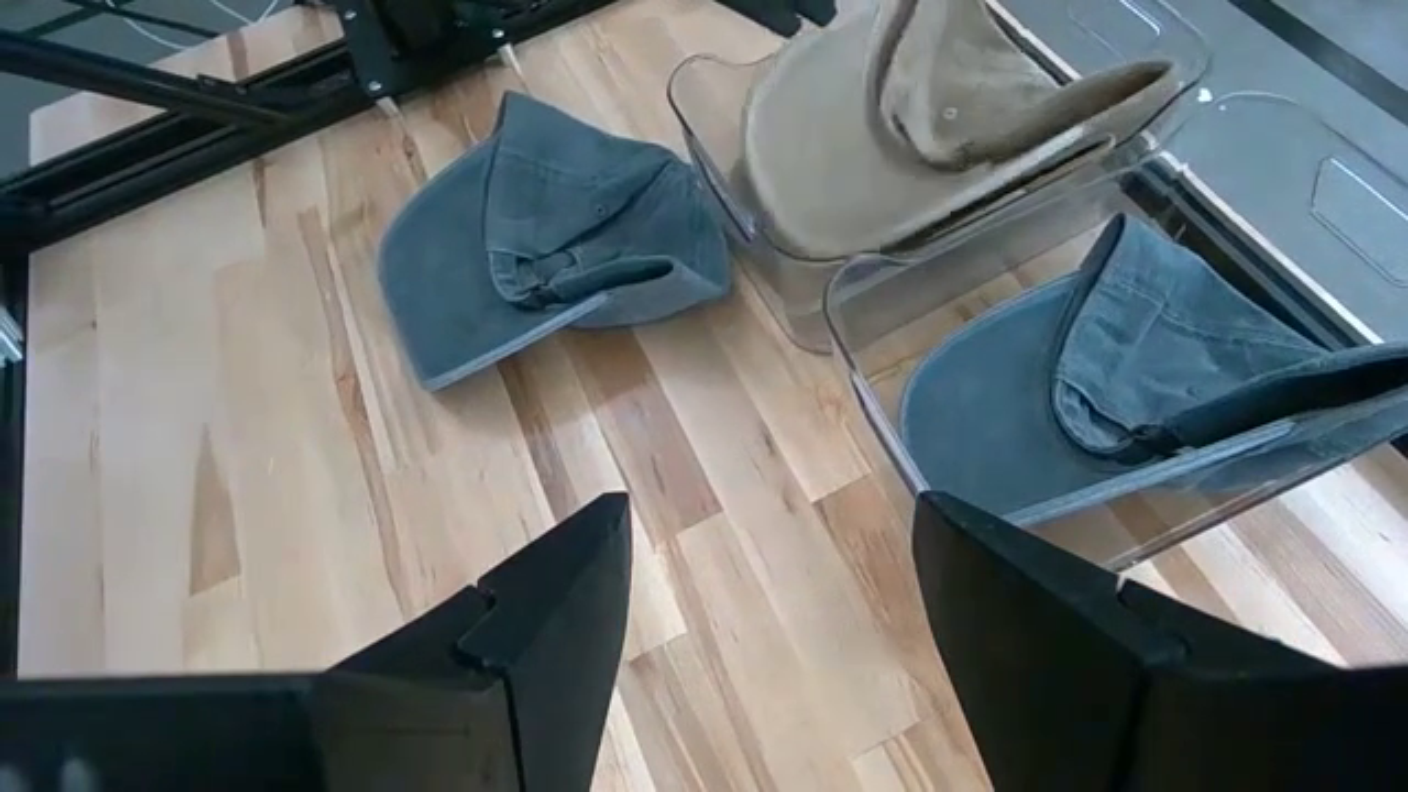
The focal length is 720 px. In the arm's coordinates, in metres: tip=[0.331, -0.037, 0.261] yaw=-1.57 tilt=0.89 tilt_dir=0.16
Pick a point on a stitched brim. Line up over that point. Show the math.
Stitched brim: pixel (463, 328)
Where the gripper would land: (848, 709)
Error right in the image ≈ -0.228 m
Error up in the image ≈ 0.231 m
Image right, in the arm's axes = (cos(yaw), sin(yaw)) = (cos(-1.57), sin(-1.57)) = (0.001, -1.000)
Image up, in the arm's axes = (-sin(yaw), cos(yaw)) = (1.000, 0.001)
Move = error right * image right + error up * image up = -0.228 * (0.001, -1.000) + 0.231 * (1.000, 0.001) = (0.231, 0.228) m
Goal = tip + move = (0.331, -0.037) + (0.231, 0.228) = (0.562, 0.191) m
Length of the move = sqrt(0.231^2 + 0.228^2) = 0.325 m
Lined up to begin with (within 0.02 m)? 0.325 >= 0.02, so no
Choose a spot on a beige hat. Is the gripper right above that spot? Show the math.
Beige hat: pixel (911, 122)
Where the gripper would land: (848, 709)
Error right in the image ≈ 0.071 m
Error up in the image ≈ 0.334 m
Image right, in the arm's axes = (cos(yaw), sin(yaw)) = (cos(-1.57), sin(-1.57)) = (0.001, -1.000)
Image up, in the arm's axes = (-sin(yaw), cos(yaw)) = (1.000, 0.001)
Move = error right * image right + error up * image up = 0.071 * (0.001, -1.000) + 0.334 * (1.000, 0.001) = (0.334, -0.071) m
Goal = tip + move = (0.331, -0.037) + (0.334, -0.071) = (0.665, -0.108) m
Length of the move = sqrt(0.334^2 + (-0.071)^2) = 0.341 m
Lined up (within 0.02 m)? 0.341 >= 0.02, so no
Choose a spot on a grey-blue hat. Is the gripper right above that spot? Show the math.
Grey-blue hat: pixel (559, 234)
Where the gripper would land: (848, 709)
Error right in the image ≈ -0.166 m
Error up in the image ≈ 0.298 m
Image right, in the arm's axes = (cos(yaw), sin(yaw)) = (cos(-1.57), sin(-1.57)) = (0.001, -1.000)
Image up, in the arm's axes = (-sin(yaw), cos(yaw)) = (1.000, 0.001)
Move = error right * image right + error up * image up = -0.166 * (0.001, -1.000) + 0.298 * (1.000, 0.001) = (0.298, 0.166) m
Goal = tip + move = (0.331, -0.037) + (0.298, 0.166) = (0.629, 0.129) m
Length of the move = sqrt(0.298^2 + 0.166^2) = 0.341 m
Lined up (within 0.02 m)? 0.341 >= 0.02, so no
